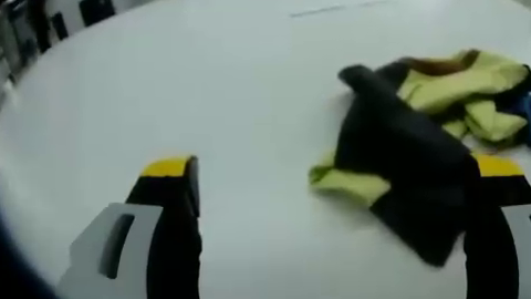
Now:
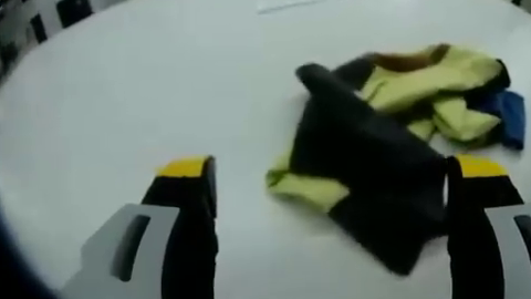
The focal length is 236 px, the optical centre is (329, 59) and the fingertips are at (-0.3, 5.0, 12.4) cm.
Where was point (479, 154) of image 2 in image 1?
[506, 154]
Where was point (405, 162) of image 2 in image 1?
[442, 160]
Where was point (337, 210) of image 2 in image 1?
[379, 205]
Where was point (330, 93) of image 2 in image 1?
[375, 92]
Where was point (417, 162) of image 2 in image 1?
[454, 161]
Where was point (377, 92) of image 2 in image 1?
[413, 94]
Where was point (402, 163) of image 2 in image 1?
[439, 161]
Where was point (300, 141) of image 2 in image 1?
[344, 138]
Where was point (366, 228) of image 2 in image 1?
[405, 223]
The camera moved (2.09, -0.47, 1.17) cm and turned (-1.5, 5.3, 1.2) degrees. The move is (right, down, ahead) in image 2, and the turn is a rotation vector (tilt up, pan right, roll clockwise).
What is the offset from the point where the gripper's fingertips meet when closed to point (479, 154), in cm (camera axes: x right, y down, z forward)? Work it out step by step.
Same point in image 1: (506, 154)
Lens distortion: too large to triangulate
Depth by eye ≈ 19.0 cm
Right of the camera ≈ 15.3 cm
Down from the camera ≈ 9.7 cm
From the fingertips = (right, down, depth) - fingertips = (15.3, 9.7, 19.0) - (-0.3, 5.0, 12.4) = (15.6, 4.7, 6.6) cm
Between the fingers? no
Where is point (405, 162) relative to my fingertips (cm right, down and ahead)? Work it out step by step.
Same point in image 1: (442, 160)
Lens distortion: too large to triangulate
Depth by eye ≈ 15.5 cm
Right of the camera ≈ 5.6 cm
Down from the camera ≈ 7.6 cm
From the fingertips = (right, down, depth) - fingertips = (5.6, 7.6, 15.5) - (-0.3, 5.0, 12.4) = (5.9, 2.6, 3.1) cm
Between the fingers? no
